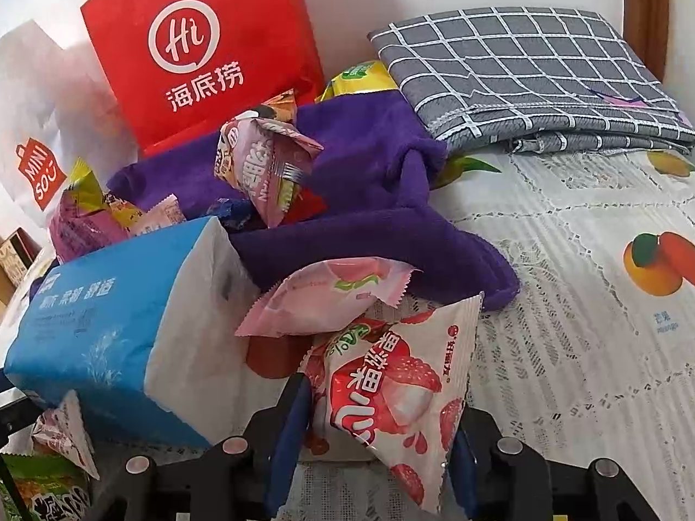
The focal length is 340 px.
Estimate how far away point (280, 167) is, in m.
0.162
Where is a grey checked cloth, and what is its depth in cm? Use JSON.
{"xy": [549, 81], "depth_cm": 24.7}
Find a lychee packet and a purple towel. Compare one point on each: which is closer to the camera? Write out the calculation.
Lychee packet: pixel (324, 295), depth ≈ 12.4 cm
Purple towel: pixel (379, 162), depth ≈ 23.0 cm
Depths: 12.4 < 23.0
Closer to the camera: lychee packet
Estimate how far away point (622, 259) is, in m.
0.146
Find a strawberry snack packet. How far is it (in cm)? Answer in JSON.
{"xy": [388, 384], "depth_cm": 9.6}
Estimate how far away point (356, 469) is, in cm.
11.0
